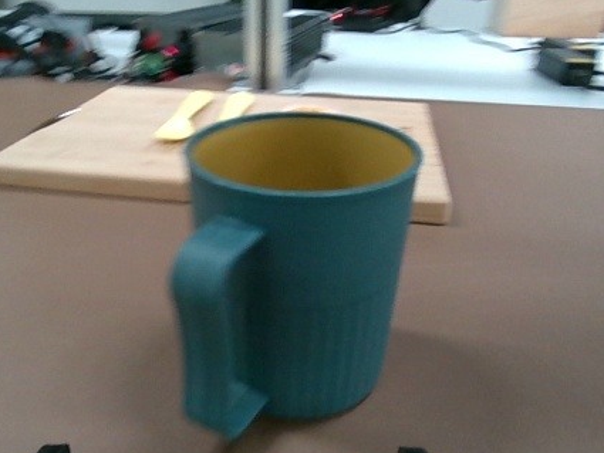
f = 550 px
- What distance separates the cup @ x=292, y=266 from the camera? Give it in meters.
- 0.171 meters
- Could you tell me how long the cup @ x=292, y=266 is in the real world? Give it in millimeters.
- 119 millimeters
